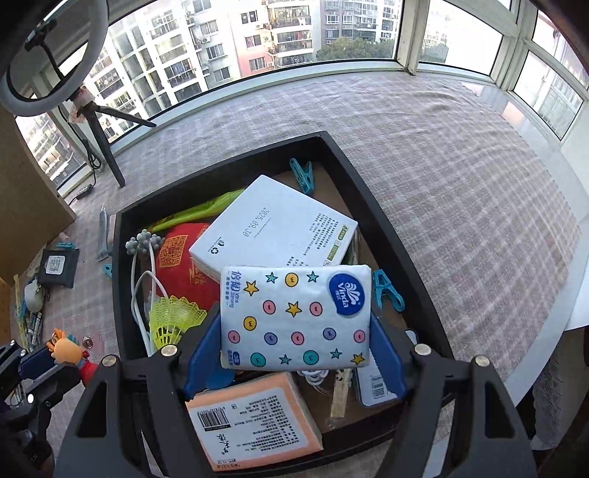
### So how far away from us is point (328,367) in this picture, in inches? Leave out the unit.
3.7

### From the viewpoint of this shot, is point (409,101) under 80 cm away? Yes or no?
Yes

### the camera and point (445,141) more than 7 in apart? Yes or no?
Yes

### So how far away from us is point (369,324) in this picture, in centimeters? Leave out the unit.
9.8

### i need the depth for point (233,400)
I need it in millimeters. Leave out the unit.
151

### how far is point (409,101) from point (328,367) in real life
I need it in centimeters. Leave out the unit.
53.9

